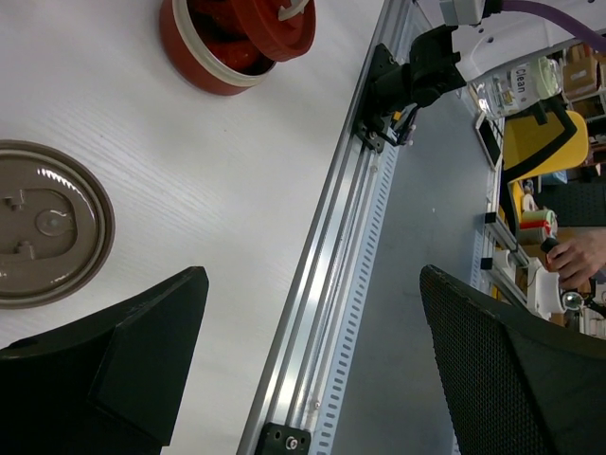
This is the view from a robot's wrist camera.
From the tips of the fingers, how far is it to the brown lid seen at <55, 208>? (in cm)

23 centimeters away.

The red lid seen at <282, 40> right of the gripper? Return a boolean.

False

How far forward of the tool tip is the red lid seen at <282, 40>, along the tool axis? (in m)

Approx. 0.25 meters.

